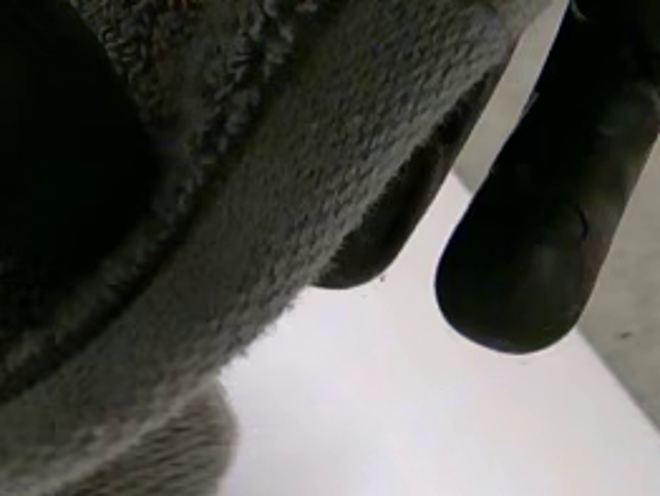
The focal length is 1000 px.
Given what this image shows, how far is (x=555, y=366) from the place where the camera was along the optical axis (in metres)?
0.52

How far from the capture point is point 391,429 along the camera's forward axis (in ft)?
1.16

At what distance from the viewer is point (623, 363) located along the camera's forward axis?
22.41 inches

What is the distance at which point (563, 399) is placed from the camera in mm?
499

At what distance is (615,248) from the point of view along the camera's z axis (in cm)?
56.4

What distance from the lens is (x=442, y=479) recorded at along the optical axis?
355mm

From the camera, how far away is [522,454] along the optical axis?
0.42 m

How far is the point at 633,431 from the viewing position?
0.54 meters

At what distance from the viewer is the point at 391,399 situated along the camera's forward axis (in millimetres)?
371
